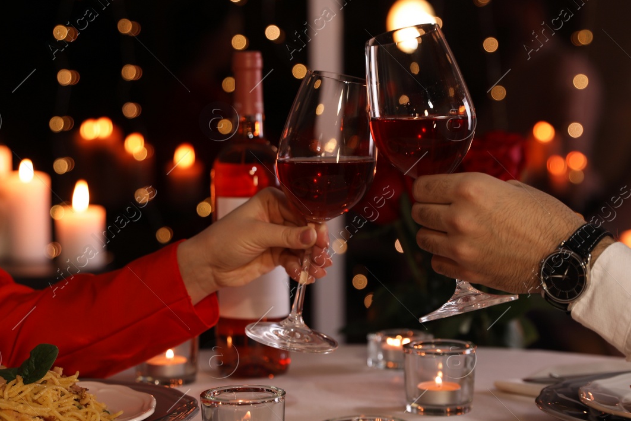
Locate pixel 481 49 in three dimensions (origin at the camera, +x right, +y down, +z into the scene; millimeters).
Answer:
(742, -720, 3682)

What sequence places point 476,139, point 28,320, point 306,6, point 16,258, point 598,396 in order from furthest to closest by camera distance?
1. point 306,6
2. point 16,258
3. point 476,139
4. point 28,320
5. point 598,396

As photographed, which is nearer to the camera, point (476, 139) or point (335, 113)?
point (335, 113)

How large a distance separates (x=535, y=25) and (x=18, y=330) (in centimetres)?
305

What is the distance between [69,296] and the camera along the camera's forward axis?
1.19 meters

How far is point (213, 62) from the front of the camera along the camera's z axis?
3181 mm

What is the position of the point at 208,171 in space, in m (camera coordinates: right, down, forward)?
(-0.43, -0.16, 3.34)

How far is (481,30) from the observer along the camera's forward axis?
369cm

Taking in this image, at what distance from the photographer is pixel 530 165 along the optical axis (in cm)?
359

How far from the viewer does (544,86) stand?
363 centimetres

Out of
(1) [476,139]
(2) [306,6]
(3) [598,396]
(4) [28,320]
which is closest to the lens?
(3) [598,396]

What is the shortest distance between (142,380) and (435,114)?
2.06 feet

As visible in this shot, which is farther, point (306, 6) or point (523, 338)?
point (306, 6)

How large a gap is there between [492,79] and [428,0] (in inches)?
17.8

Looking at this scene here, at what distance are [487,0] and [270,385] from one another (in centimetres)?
288

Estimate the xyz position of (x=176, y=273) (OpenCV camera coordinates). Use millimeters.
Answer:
(-199, 90, 1176)

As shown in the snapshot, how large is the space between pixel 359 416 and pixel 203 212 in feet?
8.46

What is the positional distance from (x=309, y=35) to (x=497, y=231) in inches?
92.8

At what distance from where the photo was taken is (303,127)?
3.21 ft

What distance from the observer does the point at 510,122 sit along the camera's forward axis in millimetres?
3682

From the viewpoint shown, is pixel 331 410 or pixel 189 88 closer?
pixel 331 410

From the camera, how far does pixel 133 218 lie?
318cm

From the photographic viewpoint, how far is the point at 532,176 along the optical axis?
11.7ft
